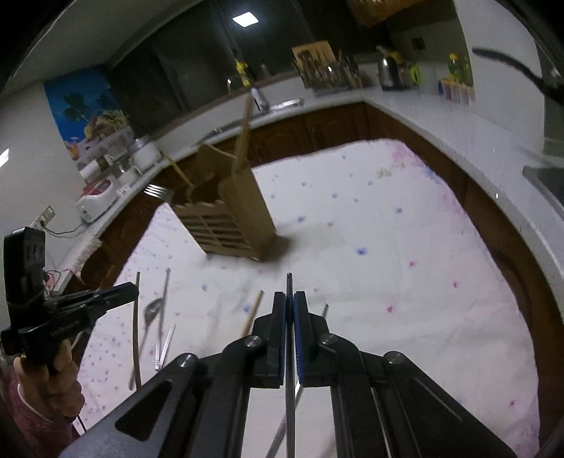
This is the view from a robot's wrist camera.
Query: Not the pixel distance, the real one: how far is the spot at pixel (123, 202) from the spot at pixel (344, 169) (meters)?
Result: Roughly 1.265 m.
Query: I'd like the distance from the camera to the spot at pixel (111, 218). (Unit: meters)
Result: Roughly 0.942 m.
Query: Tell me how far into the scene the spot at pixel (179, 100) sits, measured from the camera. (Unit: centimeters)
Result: Roughly 161.7 cm.
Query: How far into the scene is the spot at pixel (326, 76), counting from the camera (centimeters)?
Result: Roughly 119.9 cm.
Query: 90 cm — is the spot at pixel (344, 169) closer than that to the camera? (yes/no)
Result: Yes.
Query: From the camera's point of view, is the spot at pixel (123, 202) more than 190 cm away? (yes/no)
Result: No.
